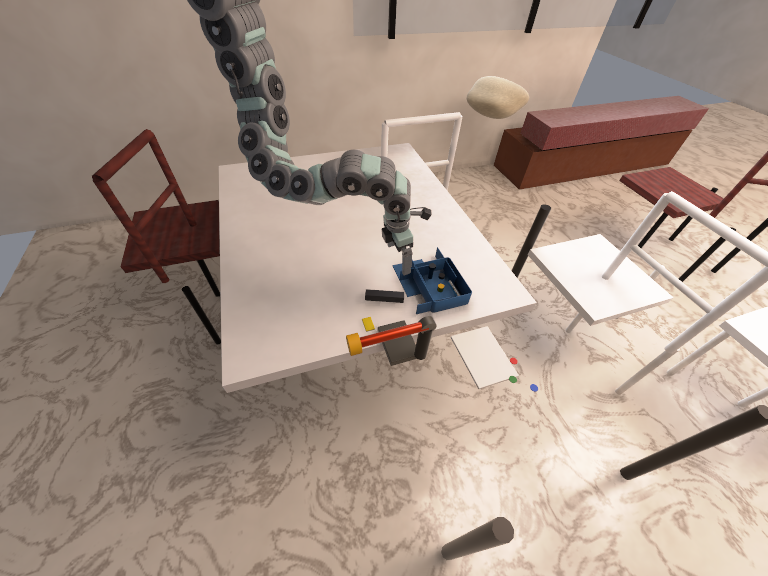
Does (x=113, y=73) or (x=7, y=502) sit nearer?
(x=7, y=502)

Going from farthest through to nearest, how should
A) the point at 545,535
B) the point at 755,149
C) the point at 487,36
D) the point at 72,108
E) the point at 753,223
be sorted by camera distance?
the point at 755,149 → the point at 753,223 → the point at 487,36 → the point at 72,108 → the point at 545,535

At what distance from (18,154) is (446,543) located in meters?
3.218

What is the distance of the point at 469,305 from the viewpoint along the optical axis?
3.715 feet

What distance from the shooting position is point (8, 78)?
1839mm

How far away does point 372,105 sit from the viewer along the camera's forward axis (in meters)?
2.556

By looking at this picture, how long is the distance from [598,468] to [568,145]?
244.1cm

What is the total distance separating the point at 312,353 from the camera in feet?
3.248

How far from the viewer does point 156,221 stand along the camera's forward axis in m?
1.772

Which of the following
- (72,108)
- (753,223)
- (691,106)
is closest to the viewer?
(72,108)

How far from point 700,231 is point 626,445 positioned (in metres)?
2.177

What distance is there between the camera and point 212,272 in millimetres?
2230

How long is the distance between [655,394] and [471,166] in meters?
2.376

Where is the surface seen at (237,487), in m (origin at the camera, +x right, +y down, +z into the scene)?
(-0.619, 0.843, 1.418)

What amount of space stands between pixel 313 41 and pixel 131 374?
2240 mm

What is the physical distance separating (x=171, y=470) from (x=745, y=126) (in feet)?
21.988

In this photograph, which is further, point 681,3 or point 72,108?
point 681,3

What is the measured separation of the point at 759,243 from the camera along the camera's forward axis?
2642mm

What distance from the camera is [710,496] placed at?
4.785ft

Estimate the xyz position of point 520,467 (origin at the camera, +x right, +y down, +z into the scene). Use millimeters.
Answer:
(614, 807, 1508)

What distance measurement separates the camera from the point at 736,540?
4.452 feet

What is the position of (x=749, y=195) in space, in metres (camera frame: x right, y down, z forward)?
(3.391, -0.858, 3.111)
